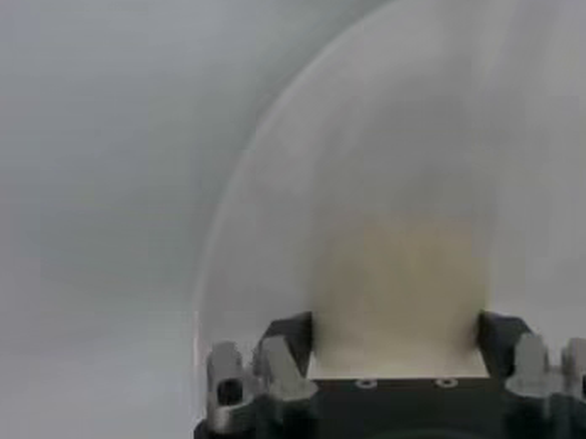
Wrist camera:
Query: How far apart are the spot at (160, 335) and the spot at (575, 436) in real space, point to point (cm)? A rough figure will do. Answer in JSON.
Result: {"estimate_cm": 16}
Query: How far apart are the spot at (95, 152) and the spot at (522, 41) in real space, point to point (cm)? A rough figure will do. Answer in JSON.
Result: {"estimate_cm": 18}
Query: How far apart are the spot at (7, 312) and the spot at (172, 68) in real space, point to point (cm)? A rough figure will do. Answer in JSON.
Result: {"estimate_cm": 12}
